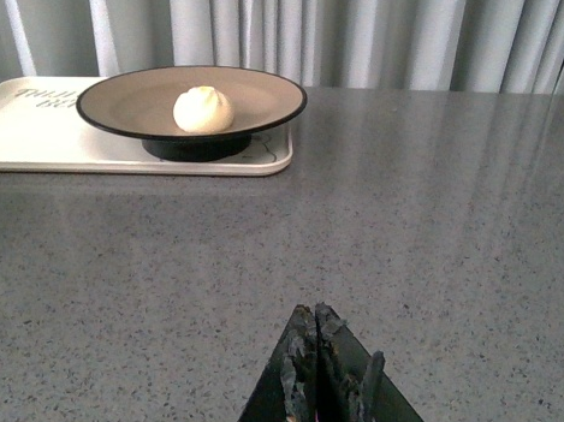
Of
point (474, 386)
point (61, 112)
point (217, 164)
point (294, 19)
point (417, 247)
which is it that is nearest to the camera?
point (474, 386)

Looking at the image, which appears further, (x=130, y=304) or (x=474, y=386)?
(x=130, y=304)

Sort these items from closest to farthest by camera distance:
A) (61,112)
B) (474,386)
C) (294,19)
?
1. (474,386)
2. (61,112)
3. (294,19)

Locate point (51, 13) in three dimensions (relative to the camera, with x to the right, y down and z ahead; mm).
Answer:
(-336, -287, 678)

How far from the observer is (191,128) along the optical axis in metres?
0.450

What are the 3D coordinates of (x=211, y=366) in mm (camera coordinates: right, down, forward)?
(-38, 83, 253)

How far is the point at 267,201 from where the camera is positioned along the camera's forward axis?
41.0 cm

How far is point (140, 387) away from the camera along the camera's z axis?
240 millimetres

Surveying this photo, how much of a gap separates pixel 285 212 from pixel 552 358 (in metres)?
0.210

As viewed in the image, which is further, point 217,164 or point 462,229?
point 217,164

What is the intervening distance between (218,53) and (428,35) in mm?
303

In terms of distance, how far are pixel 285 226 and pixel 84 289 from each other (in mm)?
154

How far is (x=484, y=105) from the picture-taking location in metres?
0.655

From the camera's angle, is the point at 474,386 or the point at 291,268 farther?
the point at 291,268

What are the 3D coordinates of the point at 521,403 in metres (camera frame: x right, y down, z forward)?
(0.119, 0.096, 0.242)

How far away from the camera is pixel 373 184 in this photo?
17.46 inches

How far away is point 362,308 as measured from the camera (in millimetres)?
298

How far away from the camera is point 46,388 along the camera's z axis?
237 millimetres

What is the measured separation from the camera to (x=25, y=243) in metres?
0.346

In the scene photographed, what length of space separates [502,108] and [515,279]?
38.5cm

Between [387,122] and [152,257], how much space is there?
0.367 metres

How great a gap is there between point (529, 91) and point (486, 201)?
38.7cm

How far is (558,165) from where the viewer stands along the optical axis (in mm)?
492
